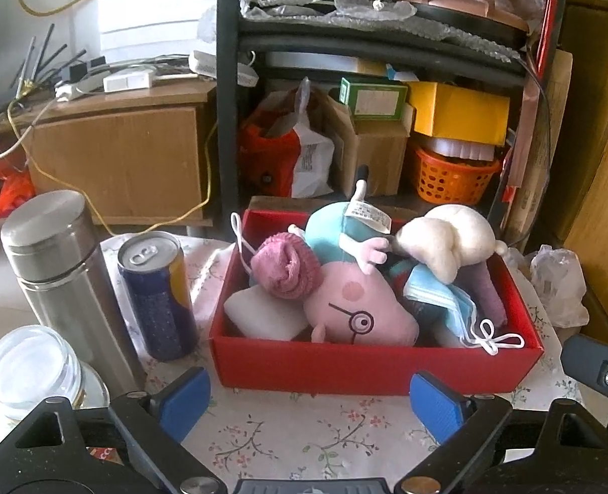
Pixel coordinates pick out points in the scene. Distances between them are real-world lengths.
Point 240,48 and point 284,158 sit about 25.3 centimetres from each other.
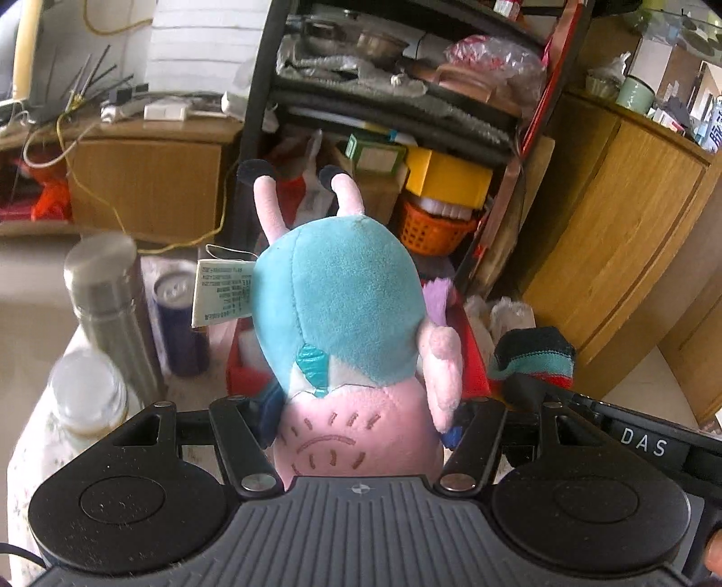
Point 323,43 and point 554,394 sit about 62.0 centimetres from each other.
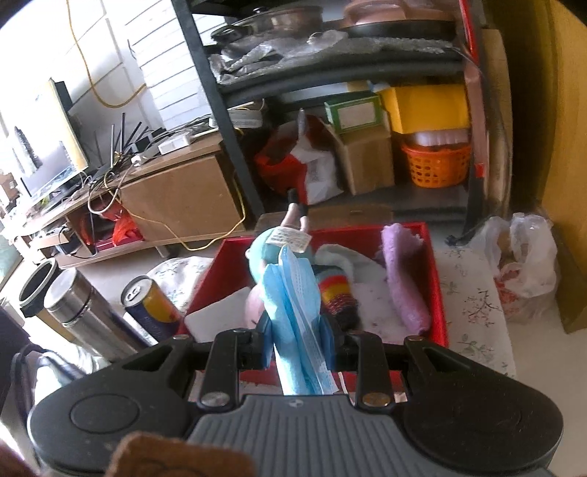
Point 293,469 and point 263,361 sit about 5.6 centimetres from each other.
